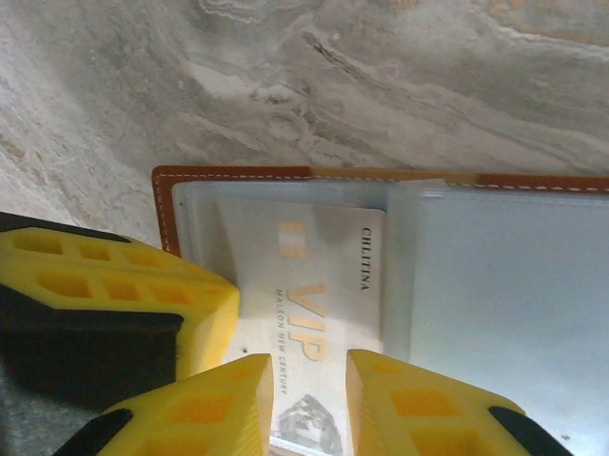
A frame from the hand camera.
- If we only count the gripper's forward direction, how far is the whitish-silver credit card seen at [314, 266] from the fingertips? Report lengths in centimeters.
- around 2.4 centimetres
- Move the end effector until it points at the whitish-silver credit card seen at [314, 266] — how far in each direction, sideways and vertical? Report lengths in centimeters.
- right by 0.2 centimetres, up by 1.5 centimetres
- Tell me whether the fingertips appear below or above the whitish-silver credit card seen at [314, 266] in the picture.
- below
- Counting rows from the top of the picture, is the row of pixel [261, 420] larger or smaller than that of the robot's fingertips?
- larger
